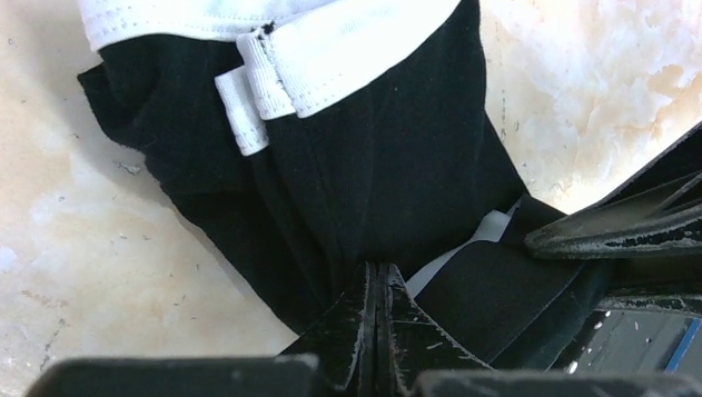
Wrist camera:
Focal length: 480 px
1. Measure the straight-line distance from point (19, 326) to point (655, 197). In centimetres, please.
18 centimeters
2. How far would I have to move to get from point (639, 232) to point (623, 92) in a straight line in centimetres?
12 centimeters
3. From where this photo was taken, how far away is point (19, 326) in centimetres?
12 centimeters
